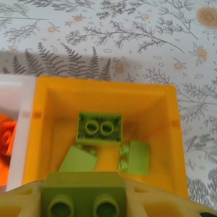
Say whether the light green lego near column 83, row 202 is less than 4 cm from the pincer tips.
yes

